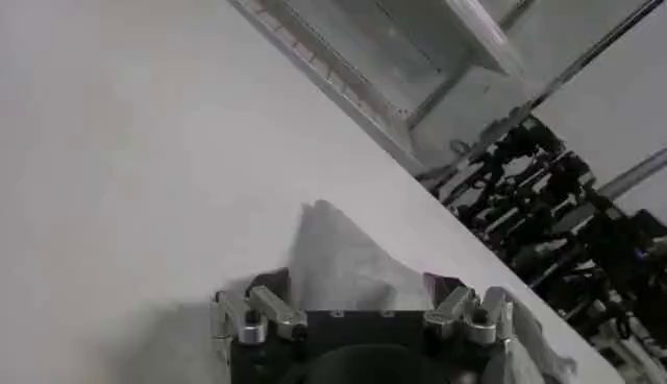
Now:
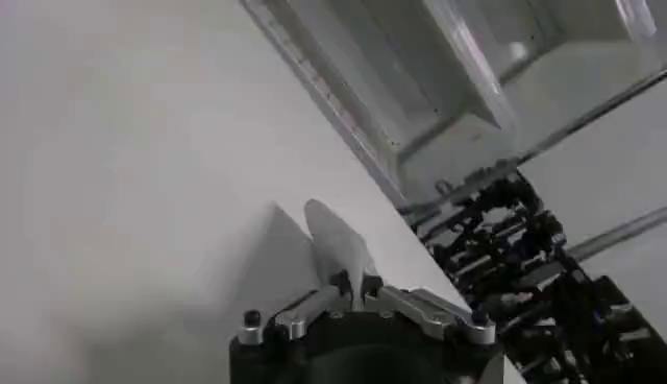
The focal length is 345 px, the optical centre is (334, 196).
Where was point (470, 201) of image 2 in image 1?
[488, 156]
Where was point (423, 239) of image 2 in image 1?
[446, 202]
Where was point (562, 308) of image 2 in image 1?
[600, 248]
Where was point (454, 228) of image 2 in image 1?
[476, 185]
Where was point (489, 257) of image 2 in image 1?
[516, 209]
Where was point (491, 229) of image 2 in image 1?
[513, 180]
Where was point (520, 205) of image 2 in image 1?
[541, 150]
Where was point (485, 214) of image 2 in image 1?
[505, 166]
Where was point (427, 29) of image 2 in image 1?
out of view
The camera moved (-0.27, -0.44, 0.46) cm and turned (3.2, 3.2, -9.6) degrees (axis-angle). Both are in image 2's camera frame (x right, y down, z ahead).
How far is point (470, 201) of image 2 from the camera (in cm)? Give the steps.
Match in image 1: (488, 156)
Lens distortion: small
Corrected for the turn = (488, 156) rotated by (-3.2, -3.2, 9.6) degrees = (468, 200)
Disparity in x = 468 - 470 = -2 px, too small to triangulate
Estimated depth ~ 119.0 cm
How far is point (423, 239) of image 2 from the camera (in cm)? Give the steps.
Match in image 1: (446, 202)
Lens distortion: small
Corrected for the turn = (446, 202) rotated by (-3.2, -3.2, 9.6) degrees = (421, 238)
Disparity in x = 421 - 423 = -2 px, too small to triangulate
Estimated depth ~ 114.9 cm
